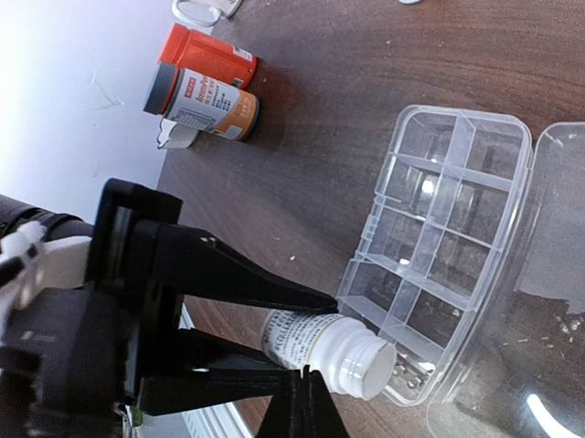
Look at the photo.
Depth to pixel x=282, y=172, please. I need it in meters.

0.244

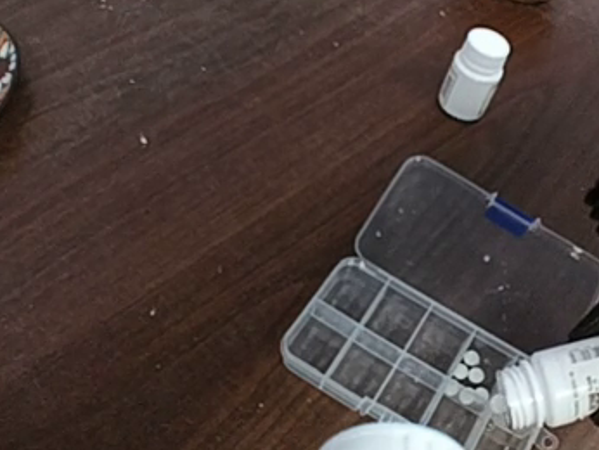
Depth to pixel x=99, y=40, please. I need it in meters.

0.392

